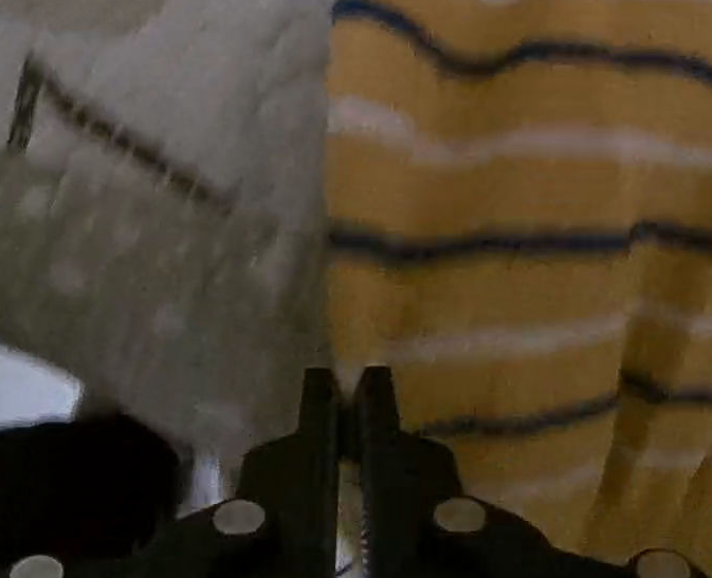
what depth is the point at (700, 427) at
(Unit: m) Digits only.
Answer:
0.148
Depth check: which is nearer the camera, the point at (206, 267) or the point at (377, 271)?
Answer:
point at (377, 271)
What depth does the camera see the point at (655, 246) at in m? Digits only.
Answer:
0.149
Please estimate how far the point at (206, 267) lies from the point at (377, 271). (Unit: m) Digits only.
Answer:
0.049
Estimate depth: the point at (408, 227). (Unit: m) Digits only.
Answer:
0.140
